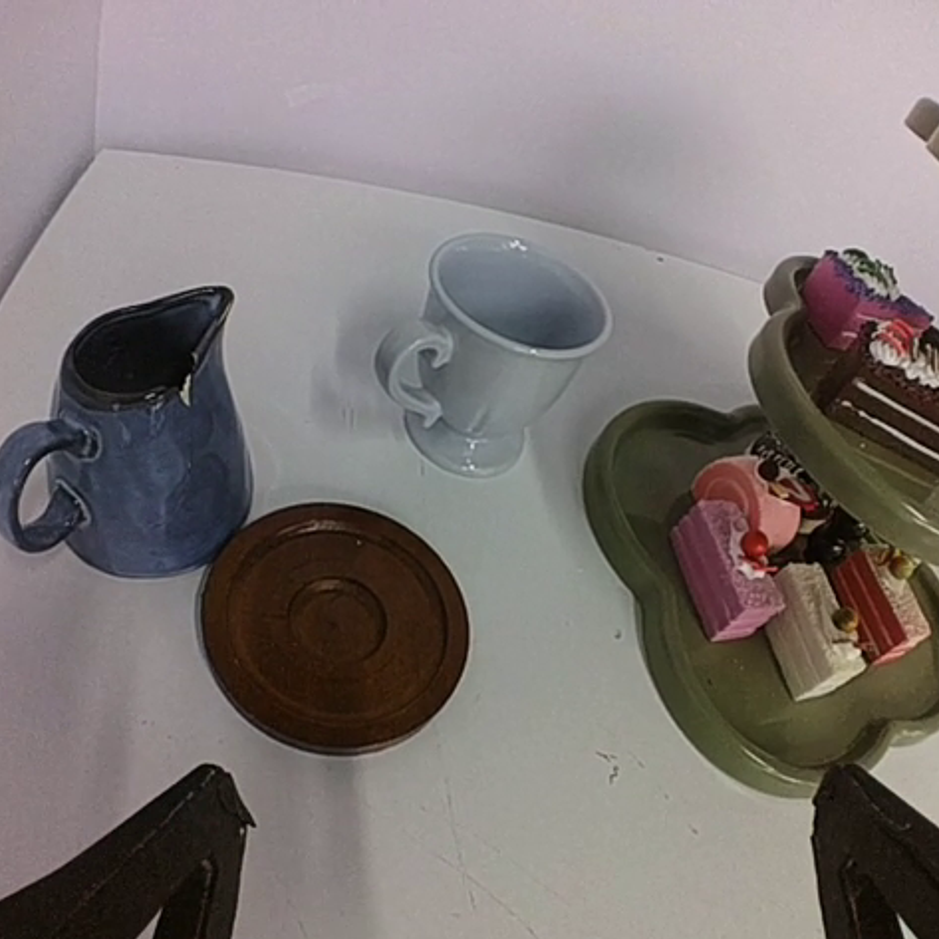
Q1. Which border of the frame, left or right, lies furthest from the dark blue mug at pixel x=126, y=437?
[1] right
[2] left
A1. 1

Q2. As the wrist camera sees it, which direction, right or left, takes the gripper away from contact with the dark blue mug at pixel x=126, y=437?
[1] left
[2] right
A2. 2

